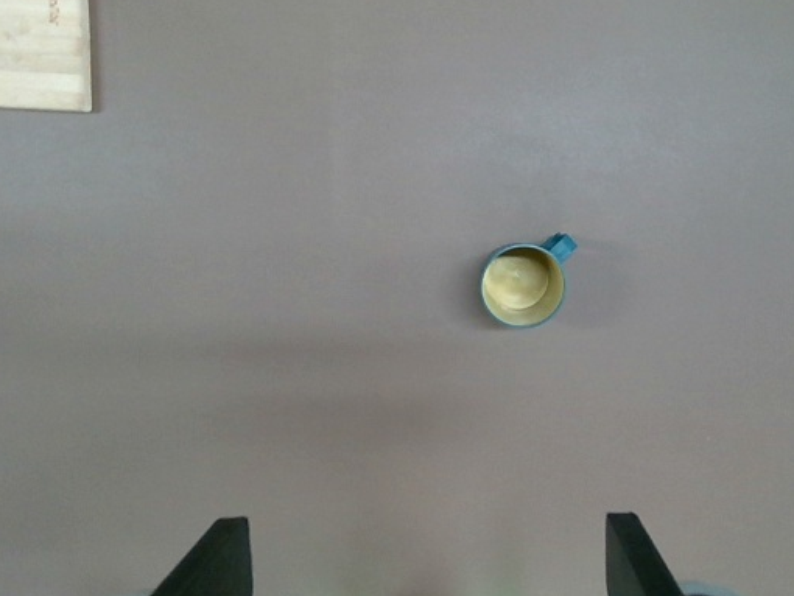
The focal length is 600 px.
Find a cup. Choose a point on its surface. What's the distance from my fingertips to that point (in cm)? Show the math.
Where the fingertips would meet: pixel (429, 525), depth ~ 16.4 cm
Cup: pixel (522, 287), depth ~ 65.8 cm
Forward = object depth - fingertip depth = 65.8 - 16.4 = 49.4 cm
Right of the fingertips ~ 6.8 cm
Down from the fingertips ~ -8.0 cm
Total distance = sqrt(forward**2 + right**2 + down**2) = sqrt(49.4**2 + 6.8**2 + (-8.0)**2) = 50.5 cm
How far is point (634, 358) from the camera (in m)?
0.673
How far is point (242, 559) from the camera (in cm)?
14.7
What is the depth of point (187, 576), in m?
0.120
